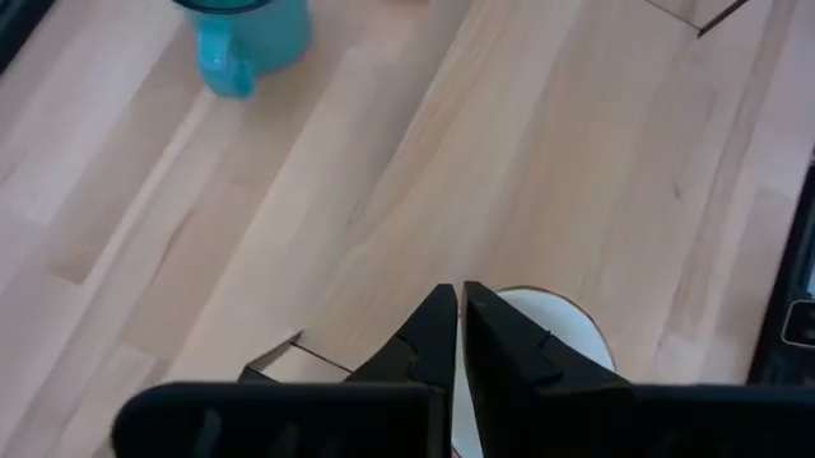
Q: Say the teal mug is blown rightward. Does it drift toward the middle or the edge of the image?
A: The middle
Q: With x increasing rightward, is the step dx from the image centre to the handle positive?
A: No
